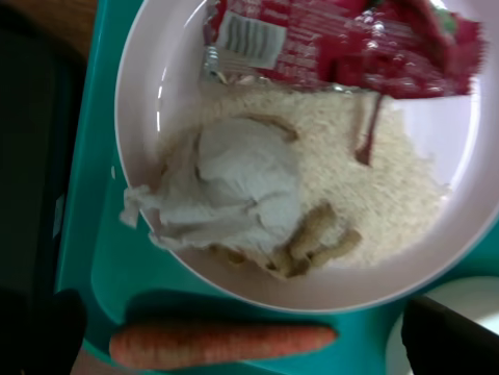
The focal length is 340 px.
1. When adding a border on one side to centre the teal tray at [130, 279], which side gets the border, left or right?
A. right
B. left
B.
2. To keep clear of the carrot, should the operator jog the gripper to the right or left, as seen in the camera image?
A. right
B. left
A.
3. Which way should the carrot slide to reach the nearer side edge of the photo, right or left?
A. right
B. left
B.
